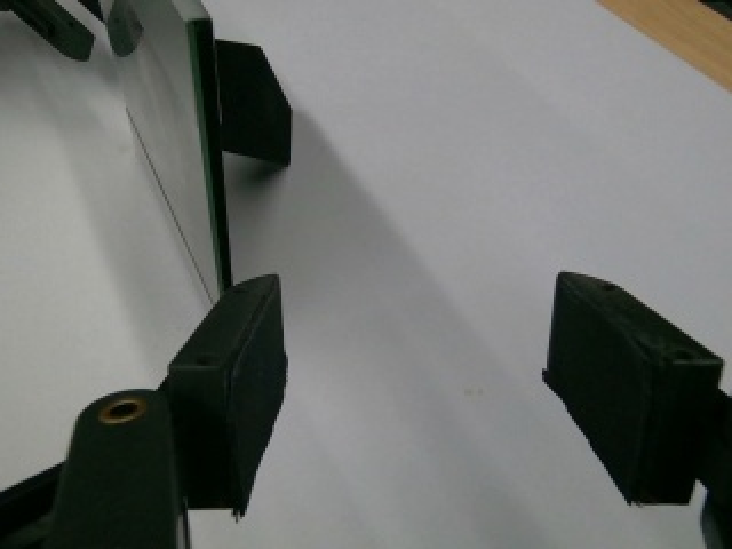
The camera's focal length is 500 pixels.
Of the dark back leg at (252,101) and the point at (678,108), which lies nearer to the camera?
the dark back leg at (252,101)
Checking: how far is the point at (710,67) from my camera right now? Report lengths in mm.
roughly 329 mm
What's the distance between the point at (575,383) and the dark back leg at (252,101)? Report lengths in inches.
roughly 8.7 in
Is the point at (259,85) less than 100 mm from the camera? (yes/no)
no
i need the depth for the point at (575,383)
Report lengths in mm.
roughly 89 mm
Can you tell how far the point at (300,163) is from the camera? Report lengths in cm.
roughly 28.7 cm
